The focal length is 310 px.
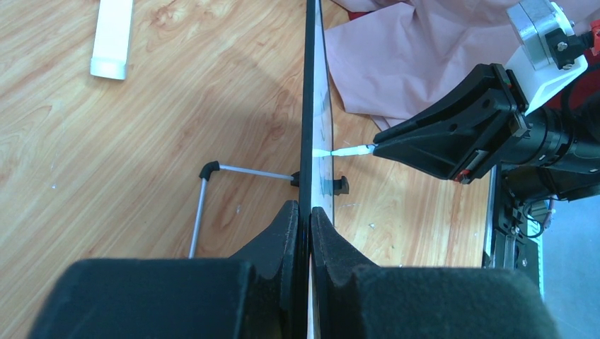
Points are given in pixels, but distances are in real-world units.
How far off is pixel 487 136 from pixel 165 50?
0.353 m

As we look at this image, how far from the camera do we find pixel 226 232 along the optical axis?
31.3cm

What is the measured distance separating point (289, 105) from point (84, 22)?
243 millimetres

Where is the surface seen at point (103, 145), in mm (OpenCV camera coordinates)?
(-195, -26, 293)

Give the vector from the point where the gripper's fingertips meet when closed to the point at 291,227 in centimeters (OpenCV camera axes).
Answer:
(-0.4, 0.1, -4.1)

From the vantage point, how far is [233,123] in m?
0.360

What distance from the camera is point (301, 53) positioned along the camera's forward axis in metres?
0.449

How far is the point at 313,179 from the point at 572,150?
0.261 m

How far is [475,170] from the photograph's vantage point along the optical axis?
0.288 m

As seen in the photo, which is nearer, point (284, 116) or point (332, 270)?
point (332, 270)

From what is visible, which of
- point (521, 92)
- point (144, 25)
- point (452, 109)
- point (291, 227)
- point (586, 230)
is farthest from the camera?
point (586, 230)

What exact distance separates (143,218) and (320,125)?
20.2 cm

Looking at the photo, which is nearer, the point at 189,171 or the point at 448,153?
the point at 448,153

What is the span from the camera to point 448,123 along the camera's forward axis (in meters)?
0.273

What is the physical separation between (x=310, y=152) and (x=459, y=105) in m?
0.198

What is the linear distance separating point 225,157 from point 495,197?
0.454 meters

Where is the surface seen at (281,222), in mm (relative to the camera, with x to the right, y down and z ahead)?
(-9, 19, 113)

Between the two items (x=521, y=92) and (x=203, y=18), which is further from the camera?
(x=203, y=18)

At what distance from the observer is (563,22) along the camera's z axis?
0.669ft

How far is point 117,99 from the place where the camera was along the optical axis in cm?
31.3

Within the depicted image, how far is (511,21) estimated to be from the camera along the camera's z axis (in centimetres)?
22.5

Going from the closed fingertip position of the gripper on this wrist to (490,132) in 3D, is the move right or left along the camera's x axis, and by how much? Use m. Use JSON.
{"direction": "right", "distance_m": 0.157}

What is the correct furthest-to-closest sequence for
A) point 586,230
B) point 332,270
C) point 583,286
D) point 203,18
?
1. point 586,230
2. point 583,286
3. point 203,18
4. point 332,270

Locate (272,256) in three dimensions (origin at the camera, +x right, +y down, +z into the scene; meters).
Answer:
(-0.009, 0.022, 0.082)

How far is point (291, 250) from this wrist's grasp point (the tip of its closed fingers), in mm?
60

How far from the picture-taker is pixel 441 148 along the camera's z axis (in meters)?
0.290

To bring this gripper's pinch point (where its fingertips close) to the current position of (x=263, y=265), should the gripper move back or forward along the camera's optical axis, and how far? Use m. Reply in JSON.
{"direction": "back", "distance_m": 0.075}
